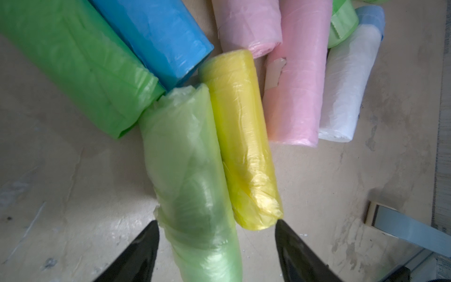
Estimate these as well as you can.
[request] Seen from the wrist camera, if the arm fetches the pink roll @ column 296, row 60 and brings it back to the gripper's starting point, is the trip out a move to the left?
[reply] no
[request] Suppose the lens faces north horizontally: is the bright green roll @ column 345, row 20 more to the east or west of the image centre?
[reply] east
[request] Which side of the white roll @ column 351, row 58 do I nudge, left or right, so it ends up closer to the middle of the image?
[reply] right
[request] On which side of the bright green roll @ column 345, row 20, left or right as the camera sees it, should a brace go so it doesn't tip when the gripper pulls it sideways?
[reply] left
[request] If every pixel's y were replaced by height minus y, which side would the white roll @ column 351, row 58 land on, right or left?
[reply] right
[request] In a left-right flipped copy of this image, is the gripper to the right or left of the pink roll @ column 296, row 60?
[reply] right
